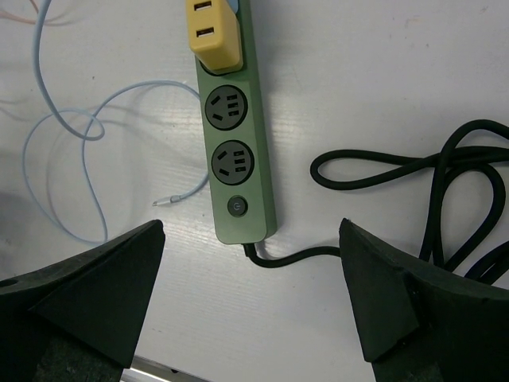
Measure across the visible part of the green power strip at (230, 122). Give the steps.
Physical span ≈ 5.0 cm
Opposite edges: (204, 126), (263, 119)
Span in pixels = √((263 - 204)² + (126 - 119)²) = 59 px
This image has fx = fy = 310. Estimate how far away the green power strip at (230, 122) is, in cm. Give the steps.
Distance = focal length × physical span / span in pixels = 310 × 5.0 / 59 = 26.3 cm
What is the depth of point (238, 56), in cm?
22.7
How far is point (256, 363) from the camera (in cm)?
28.5
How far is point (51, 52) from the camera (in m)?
0.340
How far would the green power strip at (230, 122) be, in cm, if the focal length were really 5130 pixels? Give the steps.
Distance = focal length × physical span / span in pixels = 5130 × 5.0 / 59 = 434.7 cm
